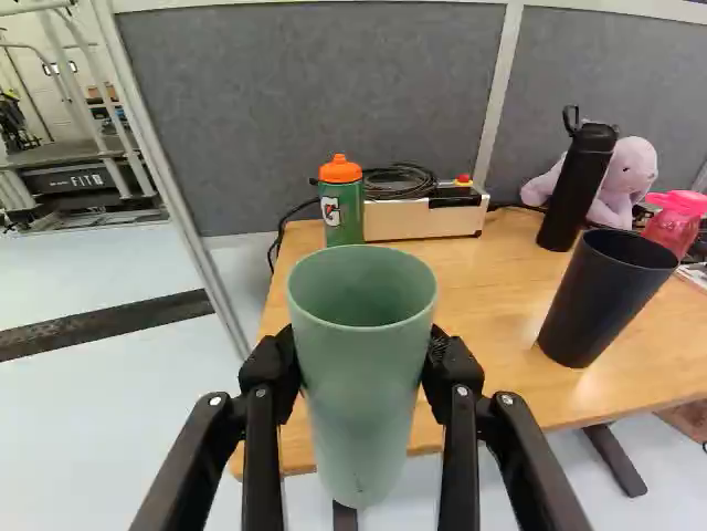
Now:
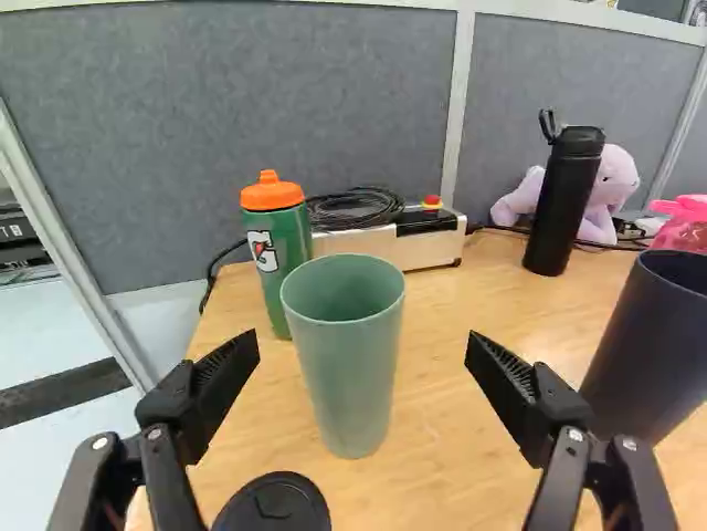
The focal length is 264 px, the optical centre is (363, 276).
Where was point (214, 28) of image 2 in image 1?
[297, 25]
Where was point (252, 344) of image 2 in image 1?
moved
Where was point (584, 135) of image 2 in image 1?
[599, 132]
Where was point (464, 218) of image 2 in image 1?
[488, 197]
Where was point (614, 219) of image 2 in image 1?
[635, 206]
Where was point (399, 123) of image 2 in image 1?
[443, 106]
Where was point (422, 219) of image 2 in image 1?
[453, 195]
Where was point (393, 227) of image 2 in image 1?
[427, 200]
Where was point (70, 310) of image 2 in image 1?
[145, 252]
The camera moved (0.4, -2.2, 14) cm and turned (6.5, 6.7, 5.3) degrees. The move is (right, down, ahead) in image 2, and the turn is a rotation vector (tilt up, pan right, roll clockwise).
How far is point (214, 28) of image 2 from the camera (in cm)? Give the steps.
Same point in image 1: (297, 25)
Lens distortion: too large to triangulate
Depth ≈ 43.9 cm
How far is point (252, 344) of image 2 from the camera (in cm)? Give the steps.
Same point in image 1: it moved, so can't triangulate
Depth ≈ 16.9 cm
